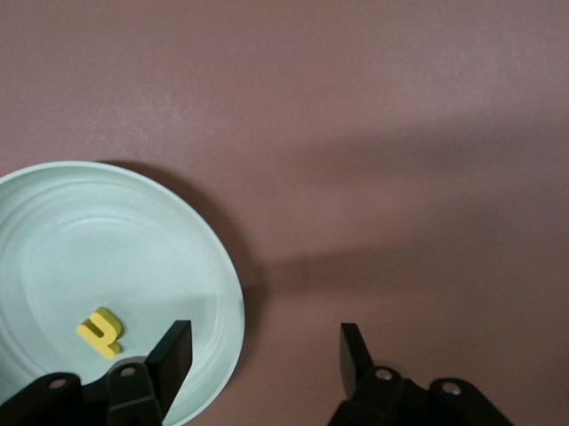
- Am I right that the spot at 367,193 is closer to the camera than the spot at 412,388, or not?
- no
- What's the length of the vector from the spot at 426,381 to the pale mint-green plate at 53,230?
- 29.5 cm
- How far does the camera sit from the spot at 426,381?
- 26.6 cm
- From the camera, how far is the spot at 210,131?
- 22.6 cm
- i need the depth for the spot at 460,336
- 25.9 cm
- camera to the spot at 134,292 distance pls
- 24.4 cm
